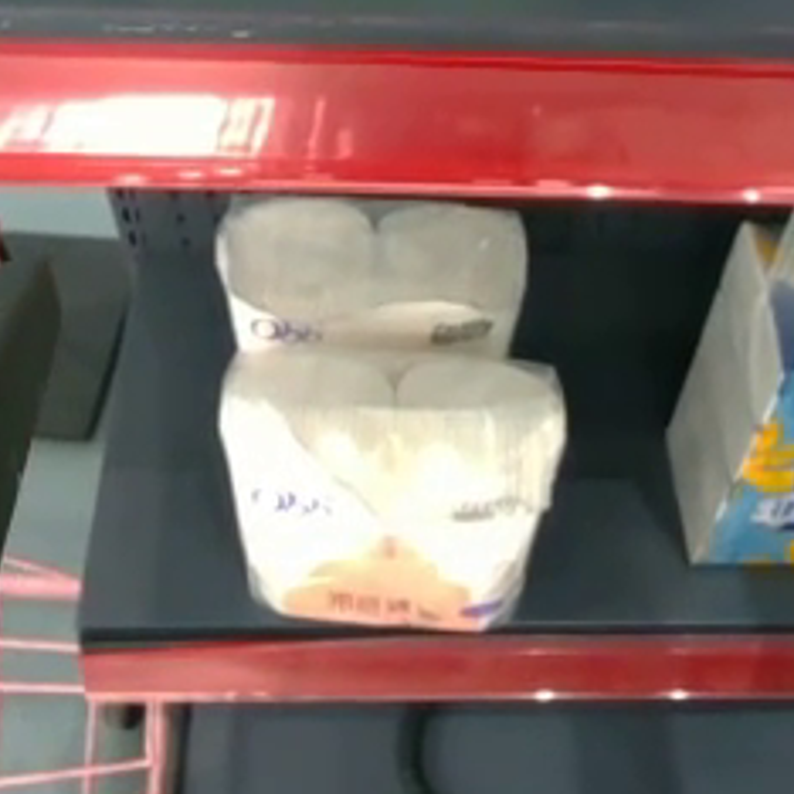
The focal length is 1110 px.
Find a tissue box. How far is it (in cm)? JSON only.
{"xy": [391, 449], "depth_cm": 54.7}
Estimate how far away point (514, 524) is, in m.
0.570
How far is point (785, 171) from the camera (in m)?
0.319
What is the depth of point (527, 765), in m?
1.056
